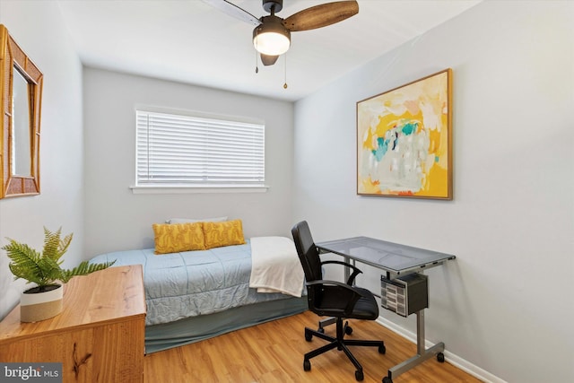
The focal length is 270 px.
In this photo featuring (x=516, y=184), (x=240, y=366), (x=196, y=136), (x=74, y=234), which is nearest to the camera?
(x=516, y=184)

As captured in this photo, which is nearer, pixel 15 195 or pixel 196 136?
pixel 15 195

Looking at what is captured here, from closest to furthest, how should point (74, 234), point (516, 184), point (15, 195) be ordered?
point (15, 195), point (516, 184), point (74, 234)

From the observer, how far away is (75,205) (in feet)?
8.29

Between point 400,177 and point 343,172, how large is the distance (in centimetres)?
79

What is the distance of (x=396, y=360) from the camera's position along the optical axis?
7.04ft

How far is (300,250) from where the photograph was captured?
2.00 meters

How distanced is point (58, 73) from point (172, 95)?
57.8 inches

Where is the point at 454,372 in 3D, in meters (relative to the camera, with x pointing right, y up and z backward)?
(1.22, -1.32, -2.00)

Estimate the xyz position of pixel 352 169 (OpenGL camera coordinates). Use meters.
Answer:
(0.72, 0.24, -3.01)

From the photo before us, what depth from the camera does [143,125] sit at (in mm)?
3275

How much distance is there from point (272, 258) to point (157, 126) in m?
2.13

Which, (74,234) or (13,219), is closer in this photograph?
(13,219)

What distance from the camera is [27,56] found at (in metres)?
1.33

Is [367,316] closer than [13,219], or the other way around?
[13,219]

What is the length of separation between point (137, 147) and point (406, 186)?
2.98 meters

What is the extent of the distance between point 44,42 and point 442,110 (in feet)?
8.92

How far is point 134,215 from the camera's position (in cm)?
323

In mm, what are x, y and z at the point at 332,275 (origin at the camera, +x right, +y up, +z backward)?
(558, -1038, -3377)

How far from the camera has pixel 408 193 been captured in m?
2.39

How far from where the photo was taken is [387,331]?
259 cm

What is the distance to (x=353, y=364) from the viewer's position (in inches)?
78.6

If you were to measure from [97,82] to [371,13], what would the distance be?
9.49 feet
